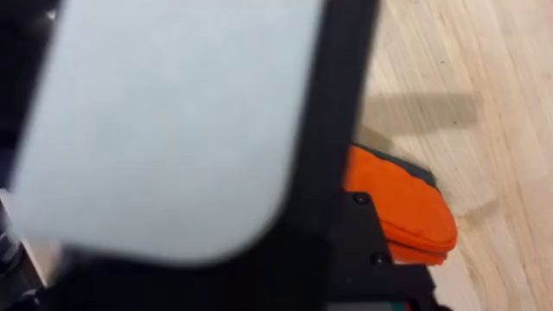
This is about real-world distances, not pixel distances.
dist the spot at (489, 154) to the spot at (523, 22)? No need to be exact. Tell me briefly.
Just about 11cm.

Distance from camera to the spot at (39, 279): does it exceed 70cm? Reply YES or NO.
NO

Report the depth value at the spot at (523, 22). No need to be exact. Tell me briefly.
About 26cm.

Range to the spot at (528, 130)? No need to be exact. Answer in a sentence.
The spot at (528, 130) sits about 27cm away.

